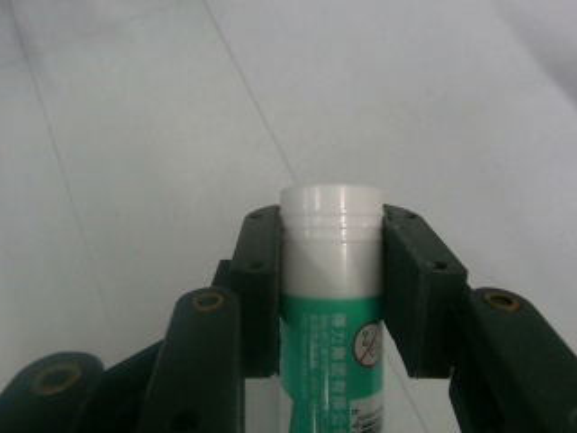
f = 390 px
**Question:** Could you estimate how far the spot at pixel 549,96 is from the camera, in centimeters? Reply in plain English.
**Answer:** Looking through the camera, the spot at pixel 549,96 is about 18.2 cm away.

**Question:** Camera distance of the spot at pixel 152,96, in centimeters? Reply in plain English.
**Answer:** The spot at pixel 152,96 lies at roughly 18.6 cm from the camera.

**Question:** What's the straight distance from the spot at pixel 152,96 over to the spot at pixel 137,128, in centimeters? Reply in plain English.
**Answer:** The 3D distance between the spot at pixel 152,96 and the spot at pixel 137,128 comes to 1.8 cm.

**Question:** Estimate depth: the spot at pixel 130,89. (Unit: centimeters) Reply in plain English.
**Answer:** The spot at pixel 130,89 lies at roughly 18.7 cm from the camera.

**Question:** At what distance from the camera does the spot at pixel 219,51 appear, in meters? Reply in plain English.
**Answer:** The spot at pixel 219,51 sits 0.193 m from the camera.

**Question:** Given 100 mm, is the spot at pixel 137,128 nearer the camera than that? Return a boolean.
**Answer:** False

